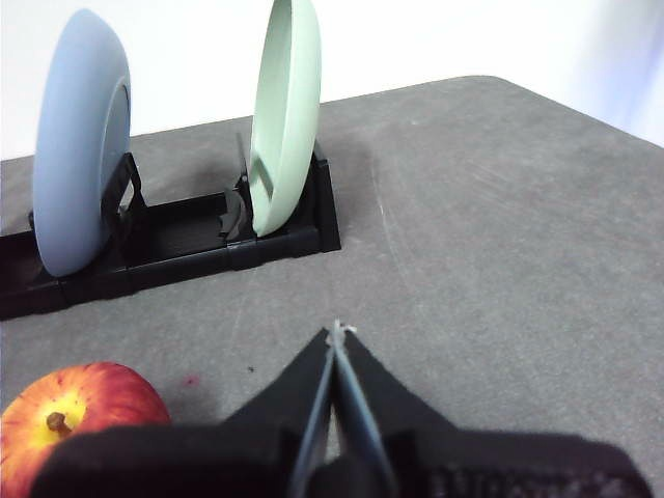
Sharing only one half of the picture, right or left, which half would mostly show the plate located at (x=84, y=121)? Answer: Left
If this photo were printed on thin paper, held up to a light and viewed from the back, on which side would the apple located at (x=95, y=396) be: right or left? Answer: Right
